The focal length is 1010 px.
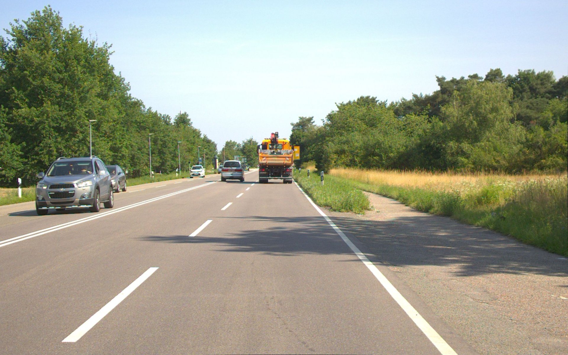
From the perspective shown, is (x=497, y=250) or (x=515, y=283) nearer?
(x=515, y=283)

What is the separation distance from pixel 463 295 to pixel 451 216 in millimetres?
17413

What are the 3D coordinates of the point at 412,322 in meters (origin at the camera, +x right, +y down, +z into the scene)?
(1.26, 1.42, 9.77)

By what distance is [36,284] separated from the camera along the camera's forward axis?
12.5 m

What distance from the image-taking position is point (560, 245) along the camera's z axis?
1797cm

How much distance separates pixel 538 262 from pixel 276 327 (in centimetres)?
806

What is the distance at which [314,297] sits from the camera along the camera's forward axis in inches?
452

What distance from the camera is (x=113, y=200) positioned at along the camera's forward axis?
1254 inches

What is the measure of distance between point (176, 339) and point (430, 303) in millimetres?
3609

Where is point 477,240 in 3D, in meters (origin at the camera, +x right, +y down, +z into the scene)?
(4.00, 1.35, 20.78)

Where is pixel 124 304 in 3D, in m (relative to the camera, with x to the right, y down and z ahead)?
(-1.69, 1.38, 10.82)

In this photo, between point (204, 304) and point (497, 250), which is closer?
point (204, 304)

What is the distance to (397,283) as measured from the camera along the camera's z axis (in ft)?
42.0

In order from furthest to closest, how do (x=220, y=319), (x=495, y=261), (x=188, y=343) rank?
(x=495, y=261)
(x=220, y=319)
(x=188, y=343)

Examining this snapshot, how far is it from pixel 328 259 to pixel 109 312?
6.31 metres

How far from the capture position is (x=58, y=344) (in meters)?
8.50

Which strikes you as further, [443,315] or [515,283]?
[515,283]

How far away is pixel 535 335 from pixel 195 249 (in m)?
9.11

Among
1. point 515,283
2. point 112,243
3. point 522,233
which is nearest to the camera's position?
point 515,283

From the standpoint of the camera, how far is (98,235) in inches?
797

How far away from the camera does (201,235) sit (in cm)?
2076

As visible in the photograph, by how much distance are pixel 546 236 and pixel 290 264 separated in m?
6.09

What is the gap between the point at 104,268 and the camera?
14.5m
